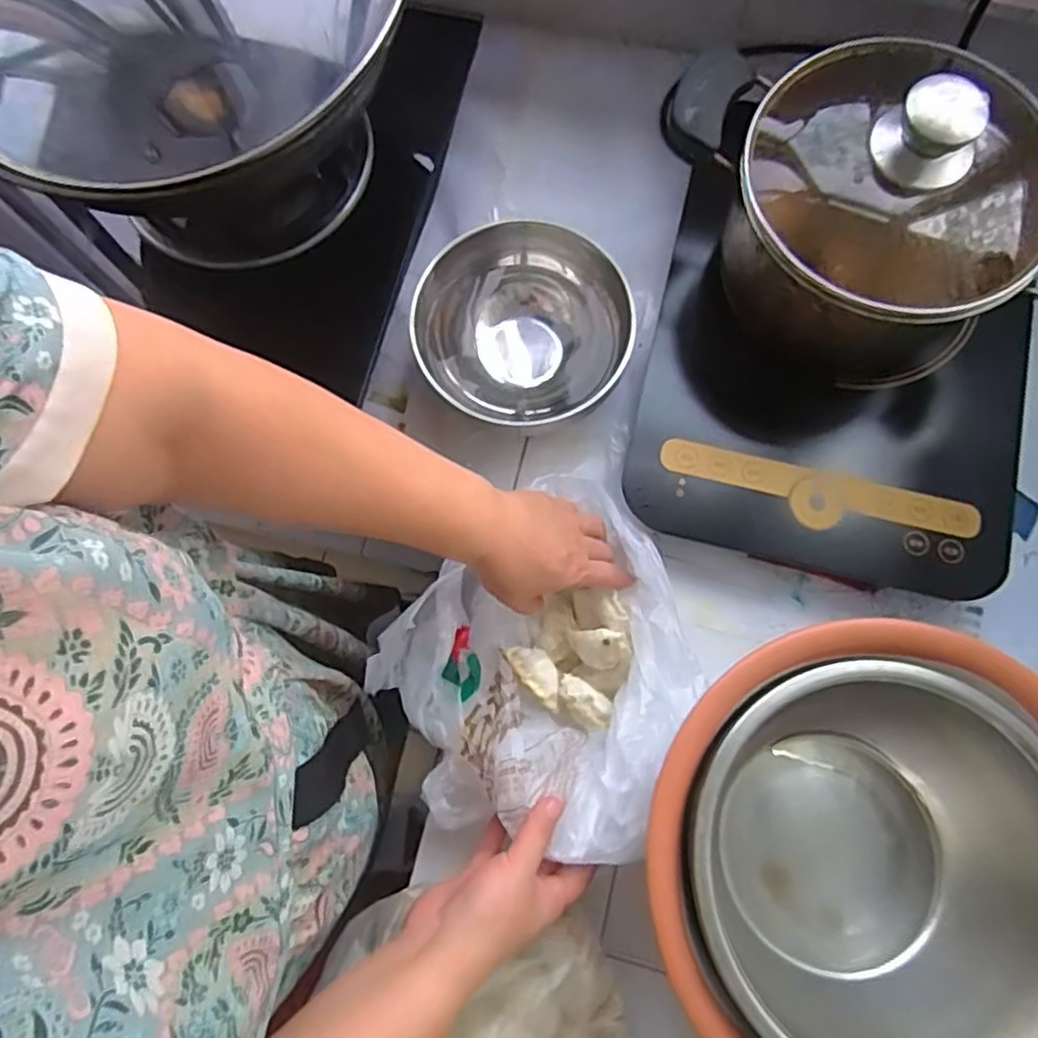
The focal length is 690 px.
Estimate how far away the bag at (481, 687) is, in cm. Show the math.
Edge pixels: (557, 475), (557, 862)
True size ≈ 28.3 cm
Size in pixels = 862 - 475 = 387 px
Depth = focal length * true size / size in pixels = 690 * 28.3 / 387 = 50.5 cm
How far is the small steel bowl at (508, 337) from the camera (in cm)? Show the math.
Edge pixels: (408, 324), (636, 324)
True size ≈ 19.1 cm
Size in pixels = 636 - 408 = 228 px
Depth = focal length * true size / size in pixels = 690 * 19.1 / 228 = 57.8 cm
